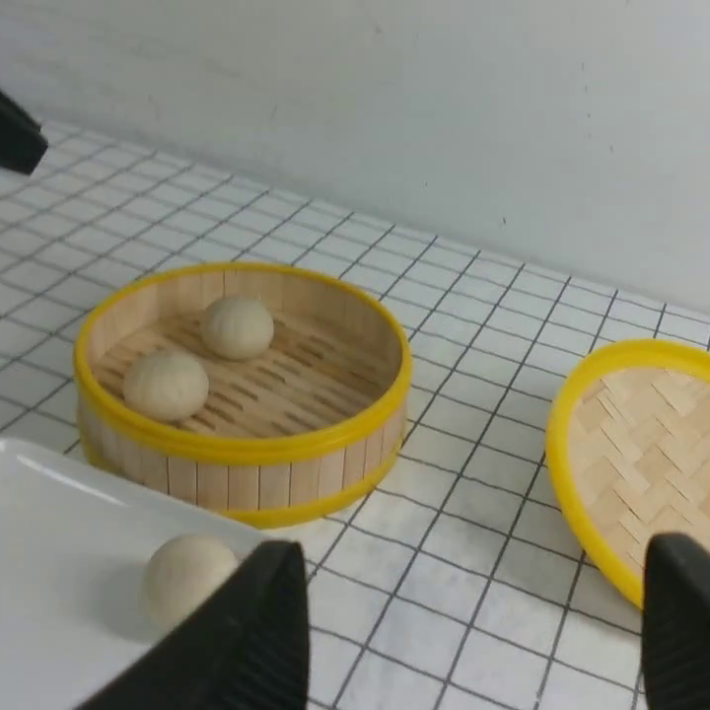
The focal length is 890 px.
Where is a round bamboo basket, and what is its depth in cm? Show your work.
Pixel: (285, 450)
Opposite edges: (82, 328), (400, 439)
Span in pixels = sqrt((400 - 82)^2 + (439 - 328)^2) = 337 px
Real span ≈ 22.0 cm
Depth = focal length * real span / span in pixels = 890 * 22.0 / 337 = 58.1 cm
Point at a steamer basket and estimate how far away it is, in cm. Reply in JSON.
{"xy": [688, 455], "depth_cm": 60.2}
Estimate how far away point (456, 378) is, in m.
0.716
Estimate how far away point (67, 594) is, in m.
0.492
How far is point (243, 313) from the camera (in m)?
0.642
